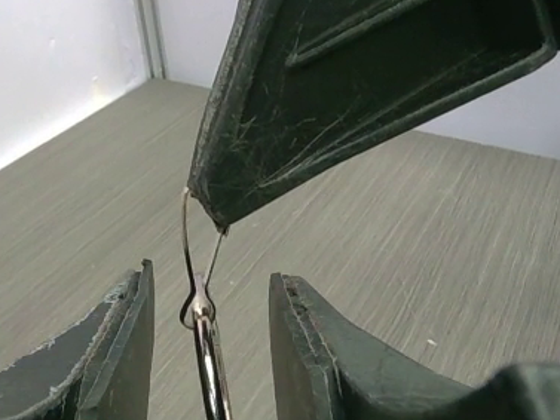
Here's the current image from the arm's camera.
Input: Tell me the distance from the camera to pixel (415, 55).
Output: Around 0.126 m.
Input: If I'm looking through this camera, how far away is pixel (110, 223)?
Output: Around 0.663 m.
Input: Give me the depth of pixel (507, 107).
Output: Around 0.775 m.
